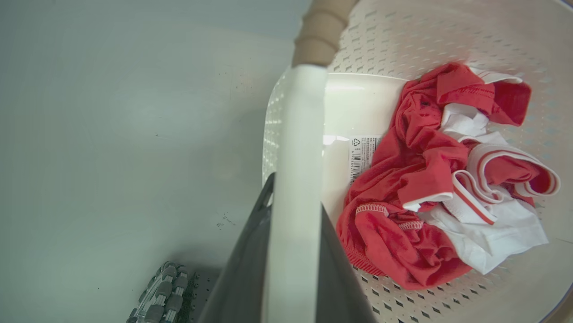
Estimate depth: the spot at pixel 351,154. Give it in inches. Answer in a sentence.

Relative to the camera, the spot at pixel 351,154 sits at a depth of 9.2in.

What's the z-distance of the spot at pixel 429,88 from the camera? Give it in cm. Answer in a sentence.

The range from the camera to the spot at pixel 429,88 is 21.0cm.

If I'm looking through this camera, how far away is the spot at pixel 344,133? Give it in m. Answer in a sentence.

The spot at pixel 344,133 lies at roughly 0.231m from the camera.

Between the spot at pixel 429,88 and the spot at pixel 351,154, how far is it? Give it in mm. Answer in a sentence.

The straight-line distance between the spot at pixel 351,154 and the spot at pixel 429,88 is 98mm.

